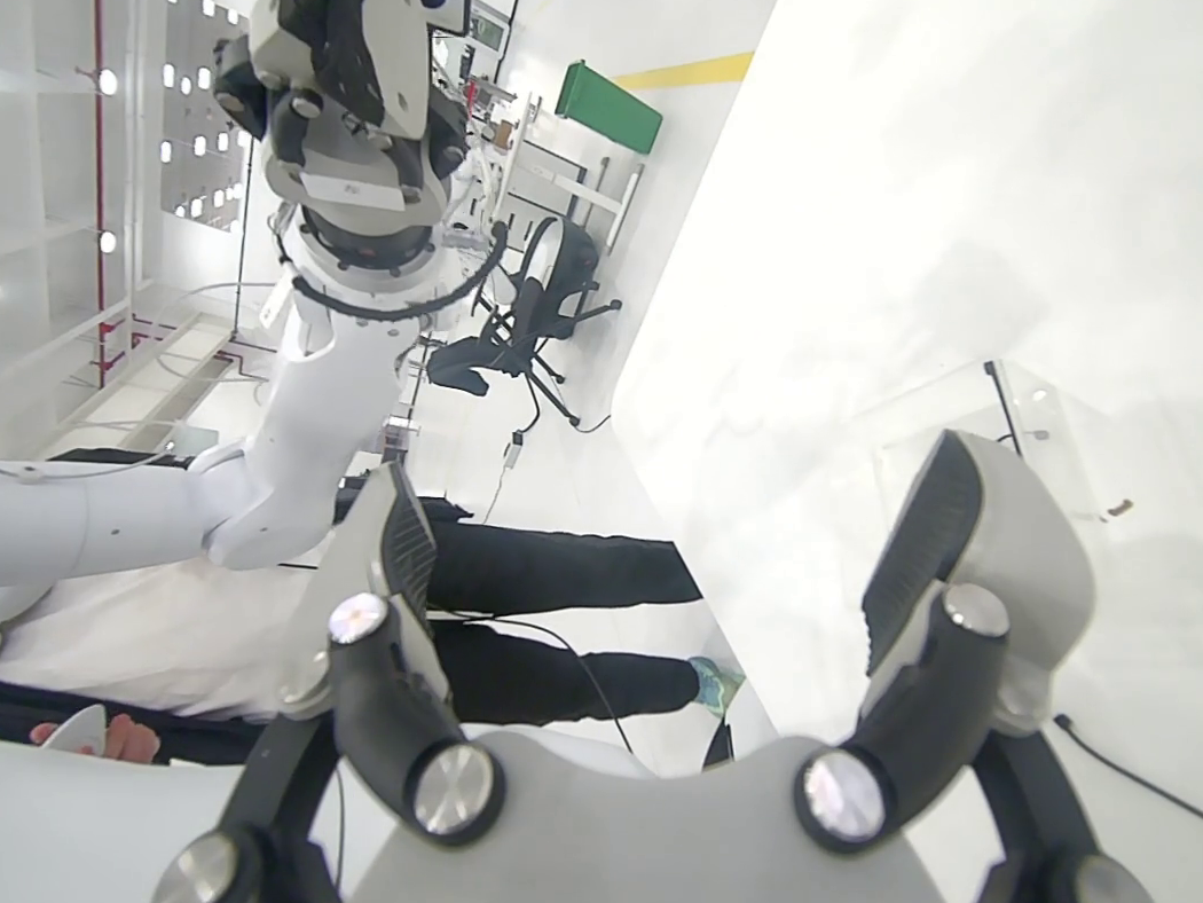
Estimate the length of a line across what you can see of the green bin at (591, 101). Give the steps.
True span ≈ 49.0 cm
Edge pixels: (562, 84), (658, 129)
Span in pixels = √((658 - 562)² + (129 - 84)²) = 106 px
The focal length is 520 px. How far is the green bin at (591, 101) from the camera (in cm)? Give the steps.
Distance from the camera = focal length · true span / span in pixels = 520 · 49.0 / 106 = 240.4 cm
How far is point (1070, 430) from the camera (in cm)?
20.5
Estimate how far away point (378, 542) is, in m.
0.092
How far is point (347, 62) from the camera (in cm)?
16.3
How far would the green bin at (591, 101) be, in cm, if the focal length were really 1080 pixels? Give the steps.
Distance from the camera = focal length · true span / span in pixels = 1080 · 49.0 / 106 = 499.2 cm
